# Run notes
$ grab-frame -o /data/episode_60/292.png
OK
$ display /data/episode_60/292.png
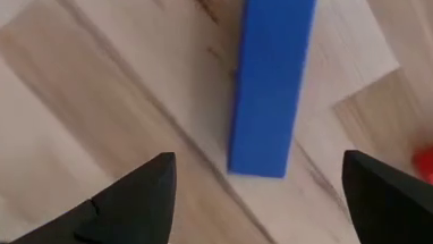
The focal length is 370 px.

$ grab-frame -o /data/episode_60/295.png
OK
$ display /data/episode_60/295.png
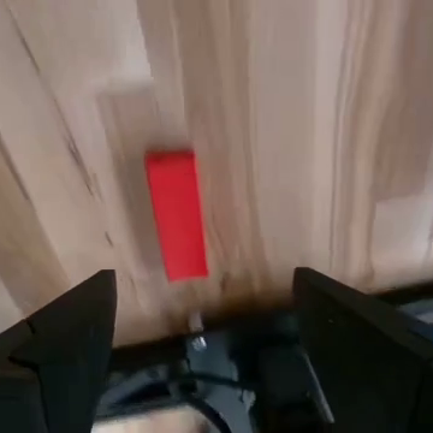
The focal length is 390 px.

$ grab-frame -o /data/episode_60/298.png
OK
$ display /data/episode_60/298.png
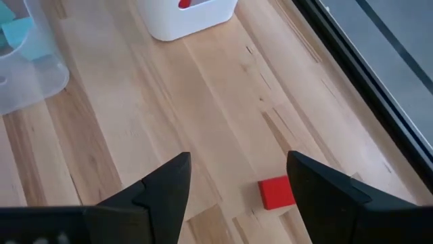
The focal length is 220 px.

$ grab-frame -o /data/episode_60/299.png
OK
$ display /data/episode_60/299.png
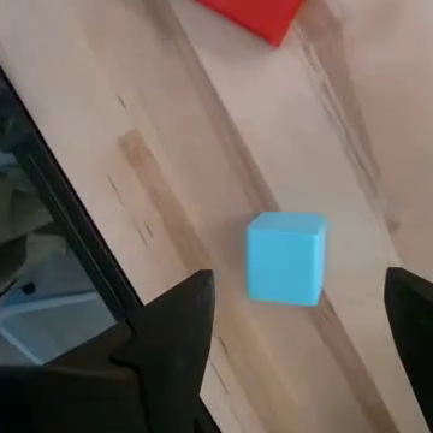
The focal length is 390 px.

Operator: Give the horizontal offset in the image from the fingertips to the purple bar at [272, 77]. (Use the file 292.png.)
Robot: Probably 6 mm to the right.
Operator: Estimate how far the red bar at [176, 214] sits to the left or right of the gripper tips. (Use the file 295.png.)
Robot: Should be 8 mm to the left.
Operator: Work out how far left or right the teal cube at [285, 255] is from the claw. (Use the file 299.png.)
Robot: Around 3 mm to the left.
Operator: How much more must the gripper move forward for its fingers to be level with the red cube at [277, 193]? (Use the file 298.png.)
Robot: 98 mm from the fingertips.
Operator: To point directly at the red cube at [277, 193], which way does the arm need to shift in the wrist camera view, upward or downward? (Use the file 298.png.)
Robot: Go down.
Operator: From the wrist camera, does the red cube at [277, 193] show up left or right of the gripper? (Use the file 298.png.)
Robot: Should be right.
